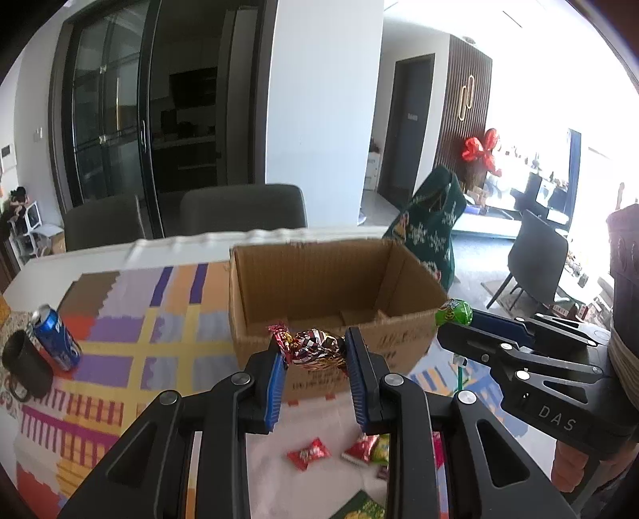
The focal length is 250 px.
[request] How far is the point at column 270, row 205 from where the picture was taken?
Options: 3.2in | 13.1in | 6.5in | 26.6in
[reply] 26.6in
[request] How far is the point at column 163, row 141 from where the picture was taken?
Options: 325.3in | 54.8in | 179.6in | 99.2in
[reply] 99.2in
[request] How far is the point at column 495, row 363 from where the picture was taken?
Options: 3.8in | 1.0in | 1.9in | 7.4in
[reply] 3.8in
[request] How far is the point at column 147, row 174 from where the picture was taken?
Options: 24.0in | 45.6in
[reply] 45.6in
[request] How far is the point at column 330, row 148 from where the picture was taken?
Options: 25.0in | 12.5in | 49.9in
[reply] 49.9in
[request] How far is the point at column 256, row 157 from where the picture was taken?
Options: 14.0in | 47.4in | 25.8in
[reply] 47.4in
